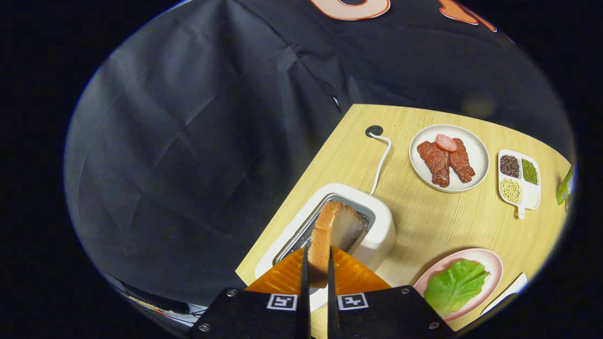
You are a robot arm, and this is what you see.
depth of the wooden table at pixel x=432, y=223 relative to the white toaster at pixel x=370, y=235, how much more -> approx. 0.088 m
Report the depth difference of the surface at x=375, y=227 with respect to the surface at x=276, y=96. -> approx. -0.634 m
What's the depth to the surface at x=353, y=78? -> approx. 0.771 m
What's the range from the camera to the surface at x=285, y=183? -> approx. 1.013 m
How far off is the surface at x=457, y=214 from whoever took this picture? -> approx. 0.237 m
